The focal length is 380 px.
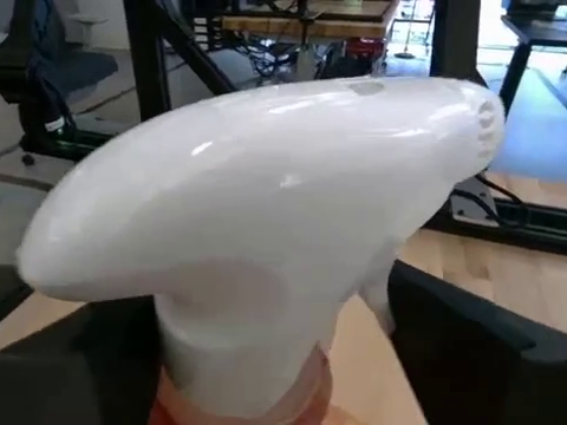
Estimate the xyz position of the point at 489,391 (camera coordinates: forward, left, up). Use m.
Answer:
(0.067, -0.034, -0.030)

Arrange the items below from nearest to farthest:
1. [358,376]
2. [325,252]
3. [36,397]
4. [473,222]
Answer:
1. [36,397]
2. [325,252]
3. [358,376]
4. [473,222]

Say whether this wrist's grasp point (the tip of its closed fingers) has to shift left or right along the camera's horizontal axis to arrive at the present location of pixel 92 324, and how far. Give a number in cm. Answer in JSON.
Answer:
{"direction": "left", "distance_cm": 3.5}

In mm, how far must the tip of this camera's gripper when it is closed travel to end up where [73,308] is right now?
323

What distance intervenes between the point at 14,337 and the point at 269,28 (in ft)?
6.307

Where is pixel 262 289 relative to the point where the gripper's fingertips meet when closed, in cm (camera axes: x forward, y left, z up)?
(-4.4, 0.5, 0.5)

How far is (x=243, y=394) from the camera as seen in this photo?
0.081 m

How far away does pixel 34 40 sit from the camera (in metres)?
0.540

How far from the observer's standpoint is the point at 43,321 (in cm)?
33.6

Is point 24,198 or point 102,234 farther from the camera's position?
point 24,198

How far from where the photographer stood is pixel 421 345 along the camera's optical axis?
87 millimetres

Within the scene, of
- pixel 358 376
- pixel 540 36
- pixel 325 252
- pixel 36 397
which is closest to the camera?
pixel 36 397

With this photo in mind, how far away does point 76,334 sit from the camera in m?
0.061

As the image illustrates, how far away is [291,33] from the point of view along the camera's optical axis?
6.273 ft

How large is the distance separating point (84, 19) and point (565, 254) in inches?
137.22

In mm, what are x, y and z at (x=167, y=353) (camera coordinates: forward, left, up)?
(80, 25, -30)

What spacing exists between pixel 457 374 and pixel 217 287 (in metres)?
0.049

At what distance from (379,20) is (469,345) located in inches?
80.17

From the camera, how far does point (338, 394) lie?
0.300 metres

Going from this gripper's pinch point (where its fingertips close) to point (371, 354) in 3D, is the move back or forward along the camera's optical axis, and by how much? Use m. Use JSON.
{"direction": "forward", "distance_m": 0.222}

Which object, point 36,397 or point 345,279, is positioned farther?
point 345,279

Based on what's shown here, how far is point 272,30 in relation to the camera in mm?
1930

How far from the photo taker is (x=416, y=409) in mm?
295

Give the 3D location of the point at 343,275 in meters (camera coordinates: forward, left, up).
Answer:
(0.068, -0.010, -0.011)

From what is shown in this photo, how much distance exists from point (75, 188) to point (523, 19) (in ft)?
7.609

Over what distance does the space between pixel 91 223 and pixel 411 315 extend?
0.071 m

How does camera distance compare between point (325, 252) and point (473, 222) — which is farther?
point (473, 222)
